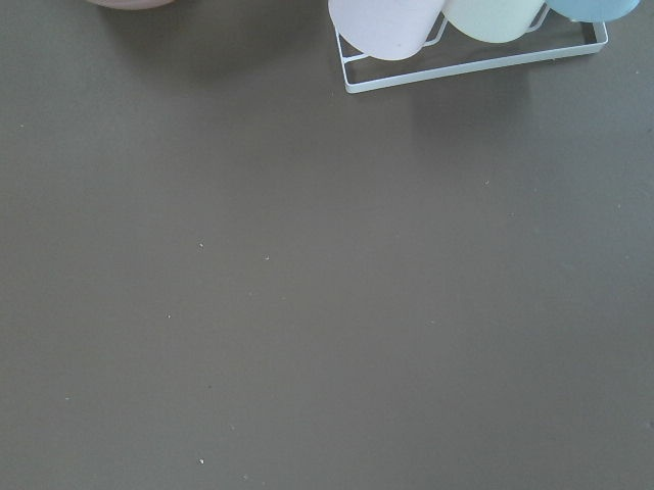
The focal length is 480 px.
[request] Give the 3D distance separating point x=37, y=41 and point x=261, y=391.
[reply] Close to 38.2 centimeters.
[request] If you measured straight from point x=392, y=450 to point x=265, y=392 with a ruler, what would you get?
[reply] roughly 11.1 centimeters
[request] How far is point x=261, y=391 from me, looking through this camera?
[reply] The camera is 38.6 centimeters from point x=261, y=391.
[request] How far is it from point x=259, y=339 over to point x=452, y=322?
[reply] About 15.9 centimeters.
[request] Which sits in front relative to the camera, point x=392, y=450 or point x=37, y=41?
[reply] Point x=392, y=450.
